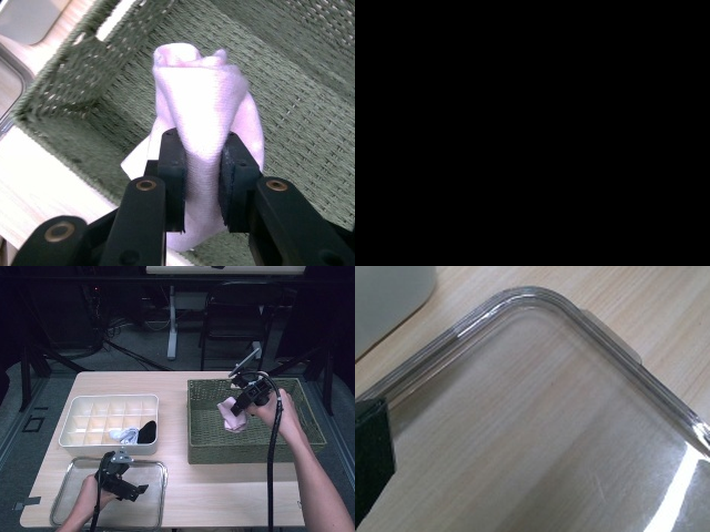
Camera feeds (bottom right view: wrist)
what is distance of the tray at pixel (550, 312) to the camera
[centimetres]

Roughly 18.0 centimetres from the viewpoint.

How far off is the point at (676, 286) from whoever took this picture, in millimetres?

About 195 millimetres.

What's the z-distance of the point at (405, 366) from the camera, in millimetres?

Estimated at 160 millimetres.

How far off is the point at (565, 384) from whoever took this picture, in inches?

It's about 6.5 inches away.

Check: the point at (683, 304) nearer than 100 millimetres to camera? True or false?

False.

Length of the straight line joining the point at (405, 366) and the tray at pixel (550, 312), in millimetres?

Close to 81 millimetres.

